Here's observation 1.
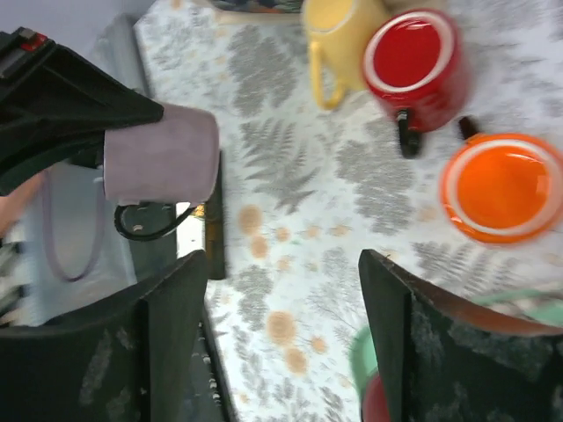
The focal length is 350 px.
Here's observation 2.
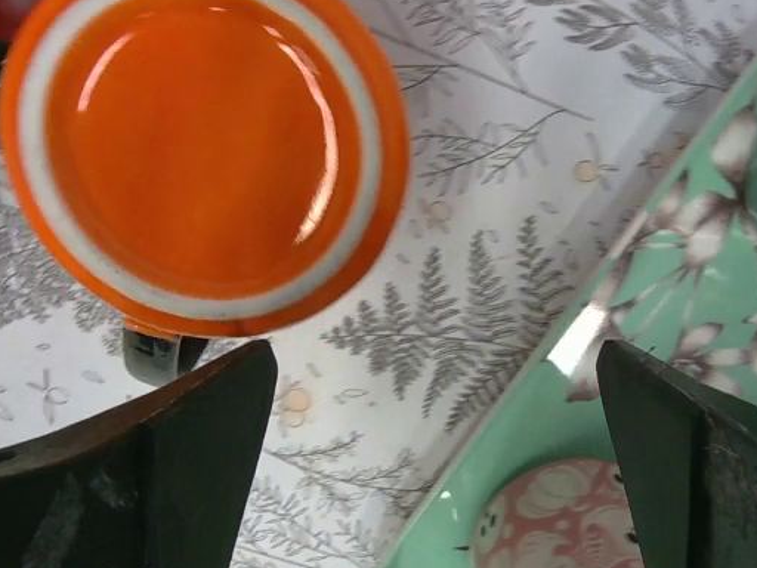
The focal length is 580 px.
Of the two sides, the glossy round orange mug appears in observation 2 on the left.
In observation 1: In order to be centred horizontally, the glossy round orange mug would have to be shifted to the left.
